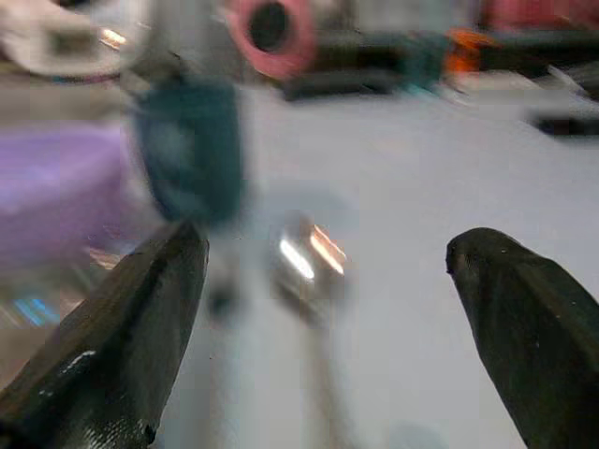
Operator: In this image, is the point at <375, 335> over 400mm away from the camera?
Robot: Nope
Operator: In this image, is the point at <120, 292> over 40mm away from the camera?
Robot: Yep
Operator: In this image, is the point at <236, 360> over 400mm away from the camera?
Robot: Nope
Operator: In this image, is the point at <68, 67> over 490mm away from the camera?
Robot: Yep
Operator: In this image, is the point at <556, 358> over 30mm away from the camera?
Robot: Yep
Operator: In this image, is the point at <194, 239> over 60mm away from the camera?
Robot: Yep
